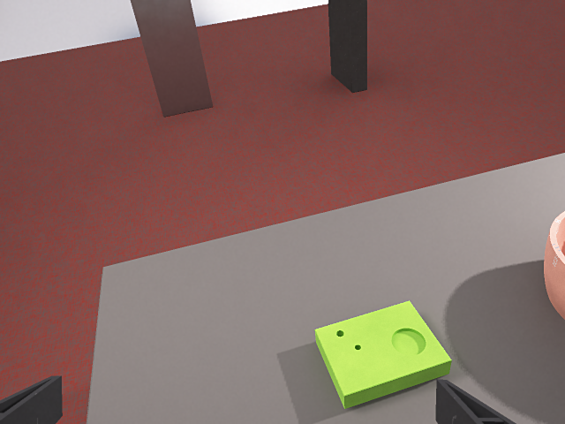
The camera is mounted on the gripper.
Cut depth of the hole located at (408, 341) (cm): 0.4 cm
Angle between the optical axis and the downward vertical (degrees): 54°
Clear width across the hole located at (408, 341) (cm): 2.6 cm
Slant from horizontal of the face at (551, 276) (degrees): 82°
